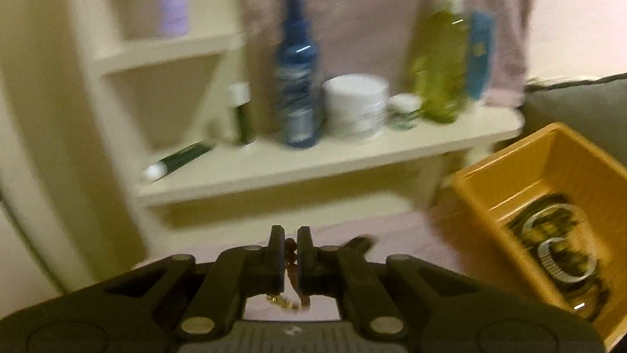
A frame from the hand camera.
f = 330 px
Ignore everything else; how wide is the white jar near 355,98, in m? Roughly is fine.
0.06 metres
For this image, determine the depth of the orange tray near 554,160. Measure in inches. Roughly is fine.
14 inches
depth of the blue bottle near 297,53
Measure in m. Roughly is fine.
0.28 metres
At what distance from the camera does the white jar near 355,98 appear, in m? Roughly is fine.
0.30 metres
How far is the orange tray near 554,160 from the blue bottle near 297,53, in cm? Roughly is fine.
38 centimetres
